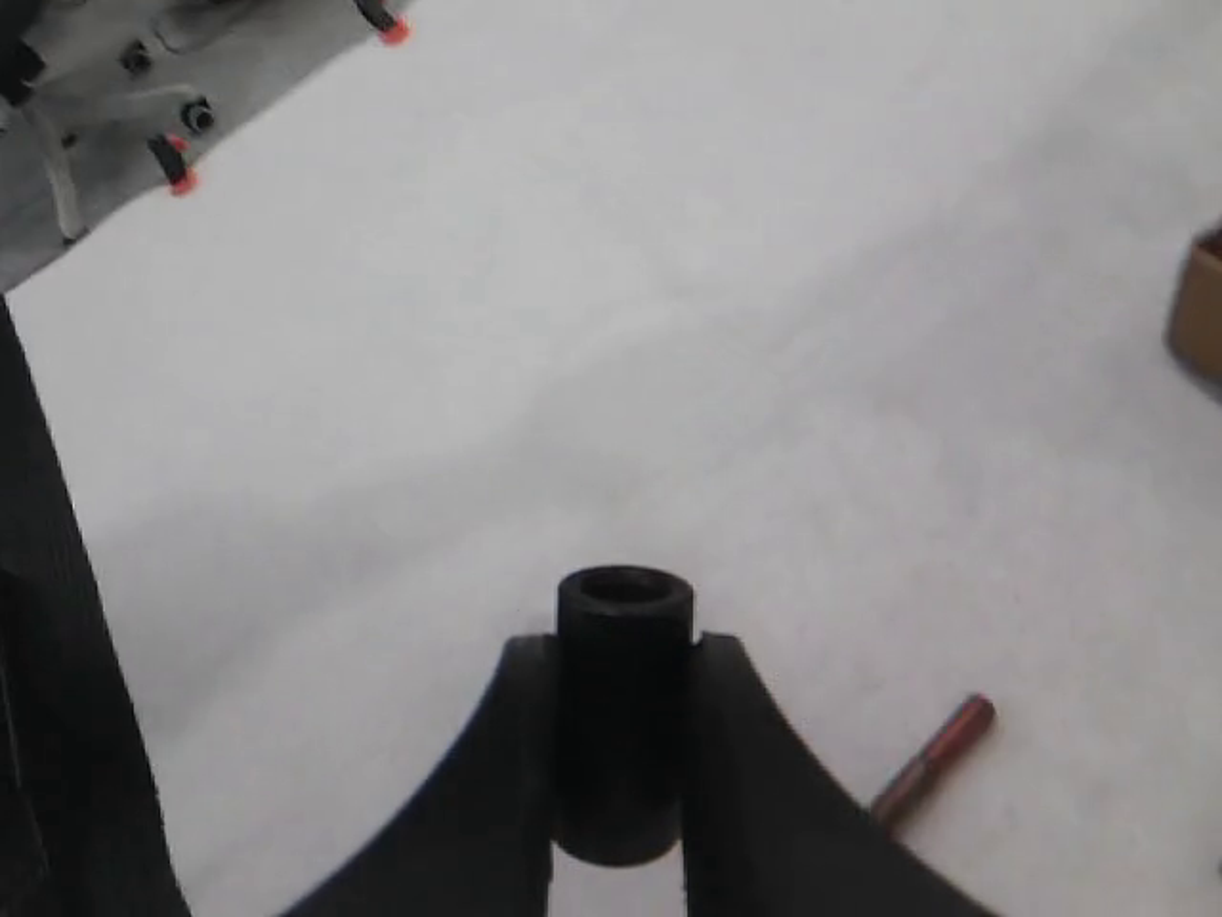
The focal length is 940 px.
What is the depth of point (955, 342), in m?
0.376
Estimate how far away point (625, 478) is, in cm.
39.2
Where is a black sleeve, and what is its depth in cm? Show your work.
Pixel: (625, 734)
Edges: (618, 866), (627, 567)
Apparent size = √((627 − 618)² + (866 − 567)²) = 299 px
Actual size ≈ 3.5 cm
Depth = focal length × actual size / apparent size = 940 × 3.5 / 299 = 11.0 cm
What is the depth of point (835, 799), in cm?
8.3
